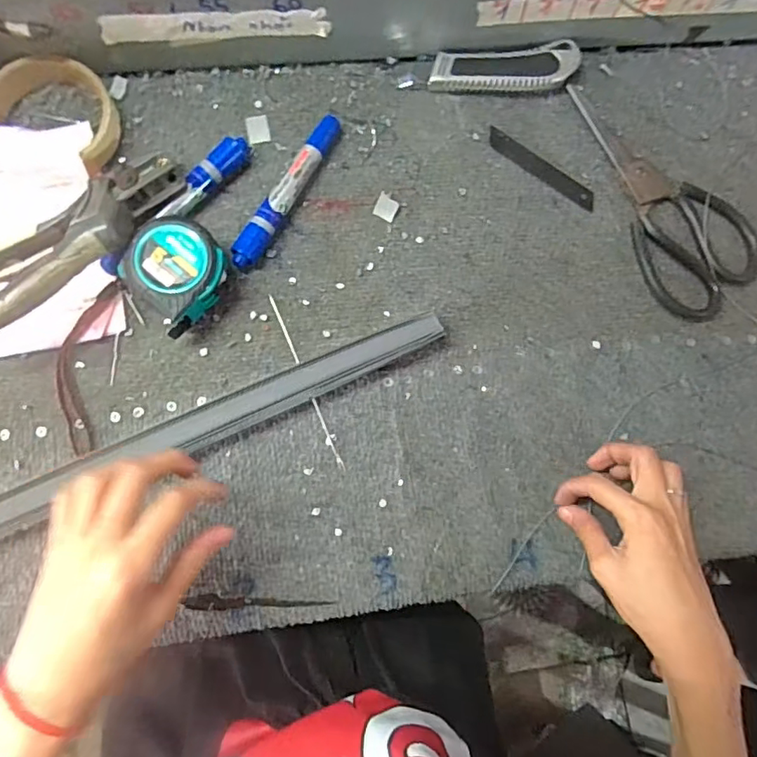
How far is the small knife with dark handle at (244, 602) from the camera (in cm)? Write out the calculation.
Opposite edges: (183, 602), (334, 602)
Real size across the line of sight ≈ 10.3 cm
Apparent size = 334 - 183 = 151 px
Focal length ≈ 550 px
Depth = focal length · real size / apparent size = 550 · 10.3 / 151 = 37.5 cm
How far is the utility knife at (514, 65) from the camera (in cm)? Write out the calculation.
Opposite edges: (428, 79), (581, 63)
Real size across the line of sight ≈ 12.4 cm
Apparent size = √((581 - 428)² + (79 - 63)²) = 154 px
Depth = focal length · real size / apparent size = 550 · 12.4 / 154 = 44.3 cm
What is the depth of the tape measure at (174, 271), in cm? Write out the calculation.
Opposite edges: (142, 227), (212, 310)
Real size across the line of sight ≈ 7.6 cm
Apparent size = √((212 - 142)² + (310 - 227)²) = 109 px
Depth = focal length · real size / apparent size = 550 · 7.6 / 109 = 38.3 cm
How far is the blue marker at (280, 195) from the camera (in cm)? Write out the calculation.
Opposite edges: (338, 119), (235, 268)
Real size across the line of sight ≈ 13.7 cm
Apparent size = √((338 - 235)² + (268 - 119)²) = 181 px
Depth = focal length · real size / apparent size = 550 · 13.7 / 181 = 41.6 cm
